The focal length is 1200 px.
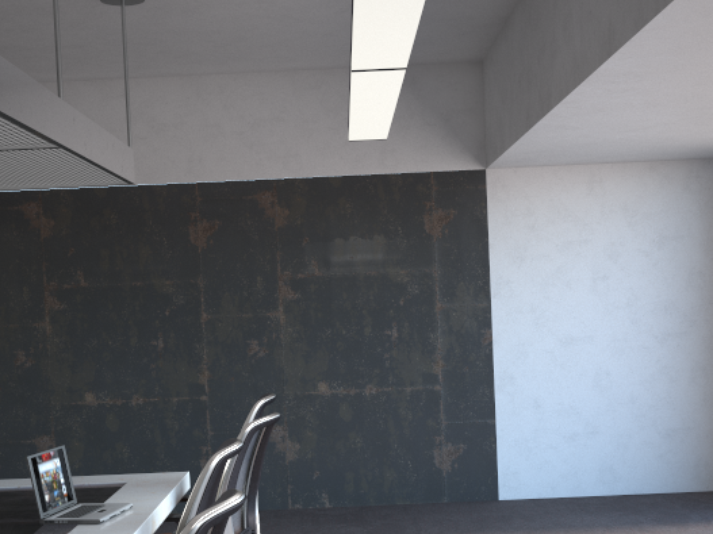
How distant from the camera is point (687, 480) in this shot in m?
9.19

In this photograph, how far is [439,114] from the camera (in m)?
9.23

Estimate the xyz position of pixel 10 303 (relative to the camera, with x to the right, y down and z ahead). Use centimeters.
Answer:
(-266, 28, 916)

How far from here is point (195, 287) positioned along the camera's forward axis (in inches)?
361

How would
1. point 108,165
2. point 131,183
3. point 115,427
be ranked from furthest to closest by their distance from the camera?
point 115,427 → point 131,183 → point 108,165

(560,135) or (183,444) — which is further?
(183,444)

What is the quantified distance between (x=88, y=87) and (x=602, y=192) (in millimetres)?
3996

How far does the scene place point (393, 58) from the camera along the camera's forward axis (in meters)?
4.32

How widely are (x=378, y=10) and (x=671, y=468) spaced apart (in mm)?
6501

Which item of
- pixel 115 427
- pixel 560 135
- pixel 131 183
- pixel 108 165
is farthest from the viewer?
pixel 115 427

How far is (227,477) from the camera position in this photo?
4.52 m

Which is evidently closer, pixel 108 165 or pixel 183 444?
pixel 108 165

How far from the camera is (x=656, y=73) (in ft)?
17.8

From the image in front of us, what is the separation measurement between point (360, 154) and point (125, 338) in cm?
229

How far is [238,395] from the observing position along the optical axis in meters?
9.16

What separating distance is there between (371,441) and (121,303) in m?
2.20

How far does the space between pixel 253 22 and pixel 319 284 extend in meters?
2.34

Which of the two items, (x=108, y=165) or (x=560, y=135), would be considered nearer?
(x=108, y=165)

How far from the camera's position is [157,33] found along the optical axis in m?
7.74

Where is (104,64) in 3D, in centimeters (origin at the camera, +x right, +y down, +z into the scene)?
(-180, -144, 864)

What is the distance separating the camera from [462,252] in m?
9.21

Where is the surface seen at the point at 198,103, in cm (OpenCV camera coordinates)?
(-121, -124, 921)

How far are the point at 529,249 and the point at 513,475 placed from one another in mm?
1738
